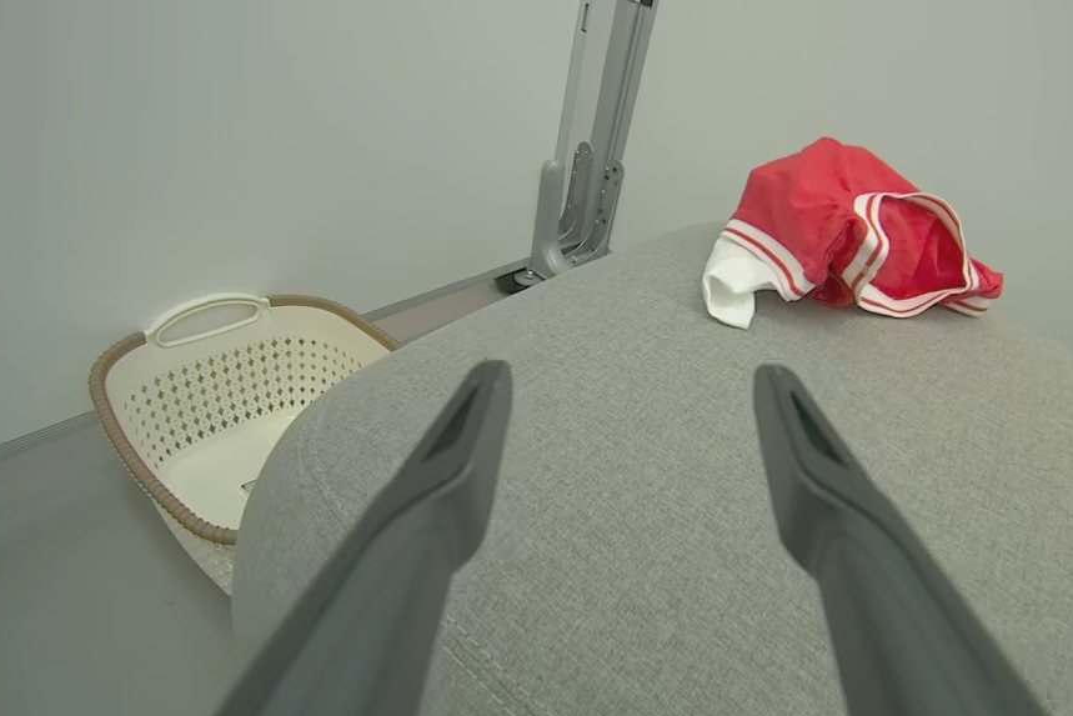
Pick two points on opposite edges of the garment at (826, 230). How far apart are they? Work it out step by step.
True size ≈ 18.3 cm
Edges: (718, 236), (960, 224)
Size in the image = √((960 - 718)² + (236 - 224)²) = 242 px
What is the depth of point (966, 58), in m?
0.692
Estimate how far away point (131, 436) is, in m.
0.555
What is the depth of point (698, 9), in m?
0.862
